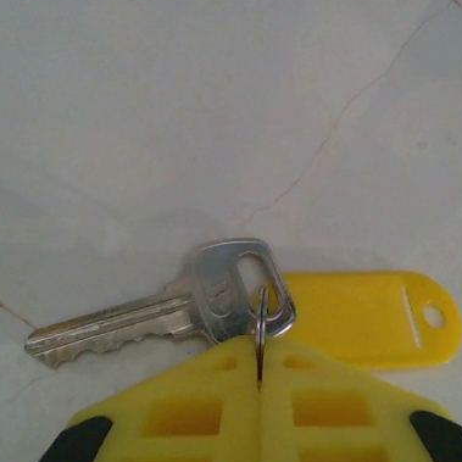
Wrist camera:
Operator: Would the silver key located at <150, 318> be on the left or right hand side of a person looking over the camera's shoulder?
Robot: left
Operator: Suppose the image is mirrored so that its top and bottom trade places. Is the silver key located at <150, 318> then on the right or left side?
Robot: left
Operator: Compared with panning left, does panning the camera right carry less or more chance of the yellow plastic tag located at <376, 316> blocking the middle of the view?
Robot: more
